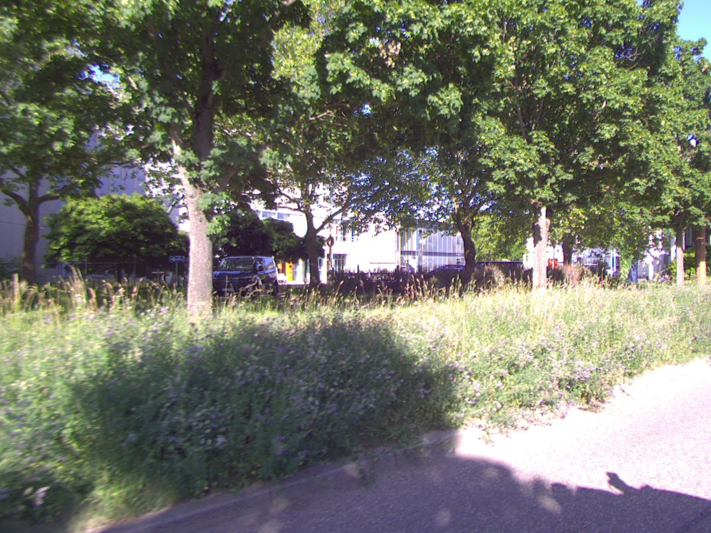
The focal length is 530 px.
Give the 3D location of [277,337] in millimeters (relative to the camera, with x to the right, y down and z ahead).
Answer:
(-875, 777, 6085)

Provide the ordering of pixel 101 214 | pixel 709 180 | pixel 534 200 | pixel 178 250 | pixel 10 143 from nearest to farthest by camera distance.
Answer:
1. pixel 10 143
2. pixel 534 200
3. pixel 709 180
4. pixel 101 214
5. pixel 178 250

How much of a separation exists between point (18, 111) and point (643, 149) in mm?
15723

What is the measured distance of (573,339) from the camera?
6263mm

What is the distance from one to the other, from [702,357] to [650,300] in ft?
3.92

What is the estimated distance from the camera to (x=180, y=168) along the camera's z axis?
10819 mm

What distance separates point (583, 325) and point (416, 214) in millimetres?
30007

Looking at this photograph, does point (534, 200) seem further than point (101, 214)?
No

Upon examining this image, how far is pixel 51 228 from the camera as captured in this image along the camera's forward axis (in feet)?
99.6

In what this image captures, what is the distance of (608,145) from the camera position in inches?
603

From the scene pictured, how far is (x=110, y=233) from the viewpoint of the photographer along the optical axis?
95.8ft

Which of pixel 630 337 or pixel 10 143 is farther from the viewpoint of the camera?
pixel 10 143

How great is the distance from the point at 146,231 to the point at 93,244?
268 centimetres

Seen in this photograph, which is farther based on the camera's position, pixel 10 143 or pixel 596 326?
pixel 10 143

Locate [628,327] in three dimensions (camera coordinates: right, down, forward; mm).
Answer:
(3649, 782, 6784)

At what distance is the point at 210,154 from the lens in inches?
430

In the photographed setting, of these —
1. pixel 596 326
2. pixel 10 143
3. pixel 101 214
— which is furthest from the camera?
pixel 101 214

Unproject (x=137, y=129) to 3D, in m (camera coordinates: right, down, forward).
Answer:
(-4.88, -2.99, 12.26)

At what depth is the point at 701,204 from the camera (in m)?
22.9

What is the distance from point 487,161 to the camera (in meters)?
15.0

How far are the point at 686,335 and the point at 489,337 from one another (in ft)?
10.7

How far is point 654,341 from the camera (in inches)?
236

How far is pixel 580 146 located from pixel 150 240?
23873mm
